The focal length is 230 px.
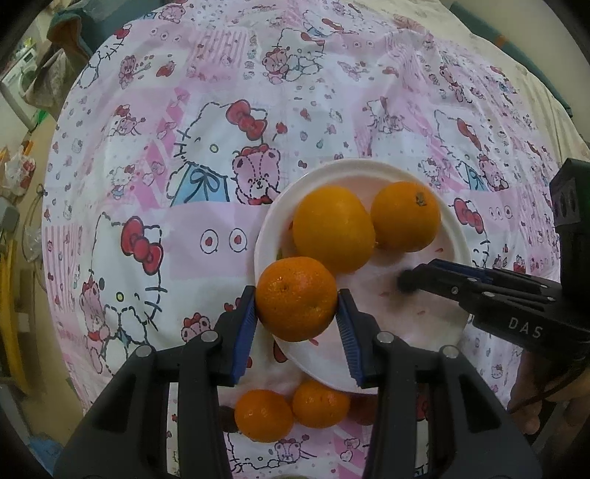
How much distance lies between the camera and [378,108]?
0.744ft

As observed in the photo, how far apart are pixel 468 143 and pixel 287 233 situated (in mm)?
300

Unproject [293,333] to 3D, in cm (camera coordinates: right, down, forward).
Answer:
(-0.1, 4.8, 10.4)

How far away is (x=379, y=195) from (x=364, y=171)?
32mm

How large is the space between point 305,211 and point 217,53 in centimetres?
28.3

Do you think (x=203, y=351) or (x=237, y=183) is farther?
(x=237, y=183)

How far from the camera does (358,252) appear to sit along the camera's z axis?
5.94 inches

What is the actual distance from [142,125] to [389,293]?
300 millimetres

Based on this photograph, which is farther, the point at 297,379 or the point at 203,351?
the point at 297,379

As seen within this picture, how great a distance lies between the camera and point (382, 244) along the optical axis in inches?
7.30

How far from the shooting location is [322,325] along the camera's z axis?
0.107m

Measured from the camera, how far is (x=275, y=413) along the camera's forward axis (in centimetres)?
11.7

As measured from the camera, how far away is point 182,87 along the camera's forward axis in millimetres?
211

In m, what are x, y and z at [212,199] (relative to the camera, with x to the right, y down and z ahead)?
(-0.068, -0.030, 0.174)

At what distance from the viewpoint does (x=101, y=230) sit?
0.138 metres

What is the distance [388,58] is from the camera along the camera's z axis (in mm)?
263

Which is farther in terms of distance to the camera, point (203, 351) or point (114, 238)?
point (114, 238)
